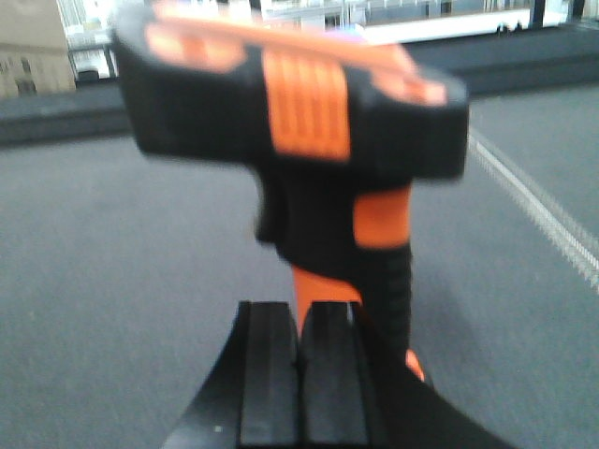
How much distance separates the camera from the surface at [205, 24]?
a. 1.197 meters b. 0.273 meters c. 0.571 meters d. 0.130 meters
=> d. 0.130 meters
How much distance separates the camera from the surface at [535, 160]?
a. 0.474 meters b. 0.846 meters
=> a. 0.474 meters
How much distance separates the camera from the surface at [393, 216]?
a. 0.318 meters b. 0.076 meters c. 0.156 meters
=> c. 0.156 meters
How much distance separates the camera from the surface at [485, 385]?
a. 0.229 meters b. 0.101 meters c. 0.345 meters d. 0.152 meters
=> a. 0.229 meters
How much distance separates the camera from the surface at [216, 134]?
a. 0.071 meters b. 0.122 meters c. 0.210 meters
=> b. 0.122 meters
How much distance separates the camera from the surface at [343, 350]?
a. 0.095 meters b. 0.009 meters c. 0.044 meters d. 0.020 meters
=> a. 0.095 meters
